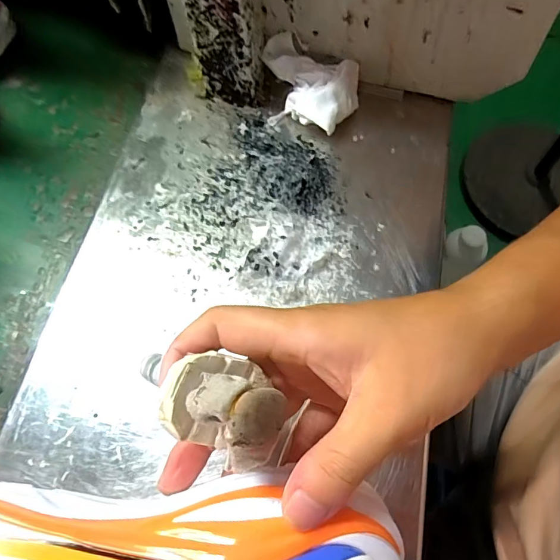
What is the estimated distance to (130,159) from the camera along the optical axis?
326 mm

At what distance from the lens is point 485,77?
1.042 feet

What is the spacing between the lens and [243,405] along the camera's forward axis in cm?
14.6

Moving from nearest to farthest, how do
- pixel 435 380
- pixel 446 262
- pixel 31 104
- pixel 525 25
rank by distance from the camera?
pixel 435 380 < pixel 525 25 < pixel 31 104 < pixel 446 262

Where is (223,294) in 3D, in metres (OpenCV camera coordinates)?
(-0.033, 0.011, 0.281)

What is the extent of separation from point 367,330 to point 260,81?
255 mm

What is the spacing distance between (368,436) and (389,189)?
21.0 centimetres

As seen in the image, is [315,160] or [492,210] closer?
[315,160]

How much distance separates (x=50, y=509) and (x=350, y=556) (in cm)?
11.5

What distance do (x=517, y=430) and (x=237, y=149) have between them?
327mm

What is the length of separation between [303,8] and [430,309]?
25.0 cm

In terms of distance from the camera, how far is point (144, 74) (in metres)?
0.397

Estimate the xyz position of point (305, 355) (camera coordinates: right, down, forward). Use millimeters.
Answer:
(11, 30, 166)

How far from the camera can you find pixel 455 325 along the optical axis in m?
0.158

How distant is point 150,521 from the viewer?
16.3 centimetres

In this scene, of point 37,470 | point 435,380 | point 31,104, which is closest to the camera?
point 435,380

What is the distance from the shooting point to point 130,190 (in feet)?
1.036

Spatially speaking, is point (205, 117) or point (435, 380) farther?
point (205, 117)

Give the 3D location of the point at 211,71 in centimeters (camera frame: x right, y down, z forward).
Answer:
(-4.5, -14.7, 33.0)

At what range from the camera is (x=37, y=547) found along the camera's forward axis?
15.6cm

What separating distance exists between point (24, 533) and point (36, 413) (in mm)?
105

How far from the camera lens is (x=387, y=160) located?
0.322 meters
